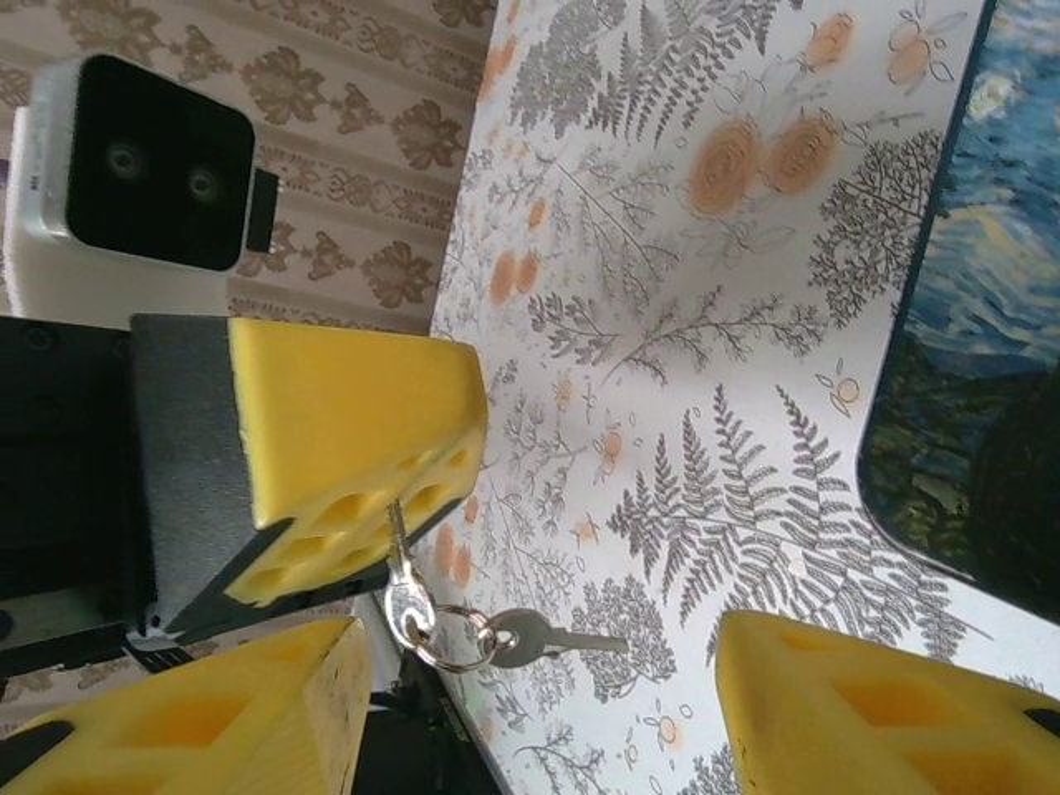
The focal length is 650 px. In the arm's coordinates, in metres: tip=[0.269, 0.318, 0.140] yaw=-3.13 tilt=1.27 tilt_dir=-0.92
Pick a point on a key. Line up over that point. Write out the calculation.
Key: pixel (527, 638)
Spot straight below the gripper: (1026, 652)
Gap right in the image: about -0.025 m
Gap up in the image: about 0.002 m
Image right, in the arm's axes = (cos(yaw), sin(yaw)) = (cos(-3.13), sin(-3.13)) = (-1.000, -0.012)
Image up, in the arm's axes = (-sin(yaw), cos(yaw)) = (0.012, -1.000)
Move = gap right * image right + gap up * image up = -0.025 * (-1.000, -0.012) + 0.002 * (0.012, -1.000) = (0.025, -0.002) m
New position = tip + move = (0.269, 0.318) + (0.025, -0.002) = (0.294, 0.316) m
Length of the move = sqrt(0.025^2 + (-0.002)^2) = 0.025 m
Already lined up (within 0.02 m)? 0.025 >= 0.02, so no
